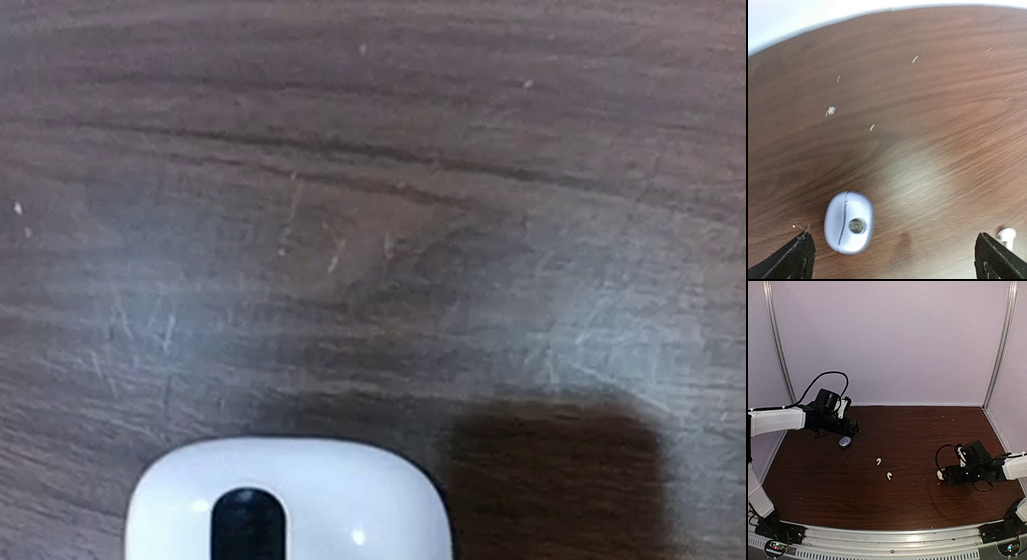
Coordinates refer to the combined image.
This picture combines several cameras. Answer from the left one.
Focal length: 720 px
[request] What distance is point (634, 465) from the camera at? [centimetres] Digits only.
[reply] 10.6
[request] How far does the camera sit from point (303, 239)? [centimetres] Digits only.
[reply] 13.2
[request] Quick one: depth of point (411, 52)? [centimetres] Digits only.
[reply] 13.5
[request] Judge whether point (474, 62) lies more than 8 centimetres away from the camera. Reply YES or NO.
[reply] YES.
